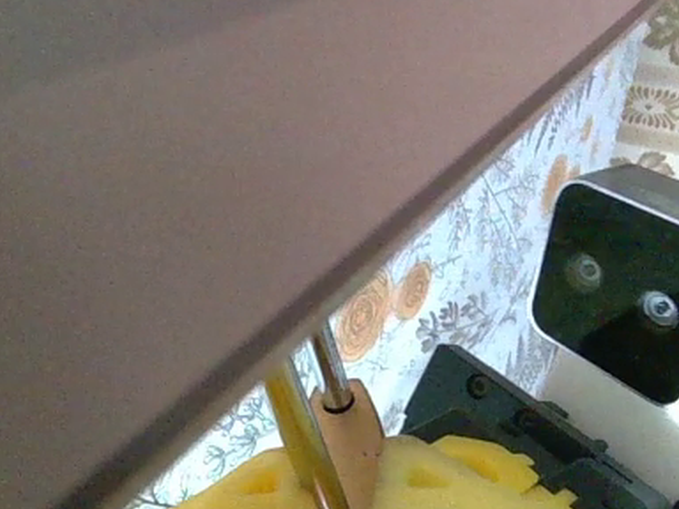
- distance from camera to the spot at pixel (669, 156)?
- The range from the camera to the spot at pixel (669, 156) is 568 millimeters.
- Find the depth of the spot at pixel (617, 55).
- From where the picture was taken, the spot at pixel (617, 55) is about 470 millimeters away.
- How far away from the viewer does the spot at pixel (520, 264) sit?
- The range from the camera to the spot at pixel (520, 264) is 421 millimeters.
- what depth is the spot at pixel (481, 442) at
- The distance from the camera to the spot at pixel (481, 442) is 155 millimeters.
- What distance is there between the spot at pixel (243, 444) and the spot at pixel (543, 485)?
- A straight line from the spot at pixel (243, 444) to the spot at pixel (543, 485) would be 108 millimeters long.
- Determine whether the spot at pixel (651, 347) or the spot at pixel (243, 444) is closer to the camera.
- Of the spot at pixel (651, 347) and the spot at pixel (243, 444), the lower depth value goes to the spot at pixel (651, 347).
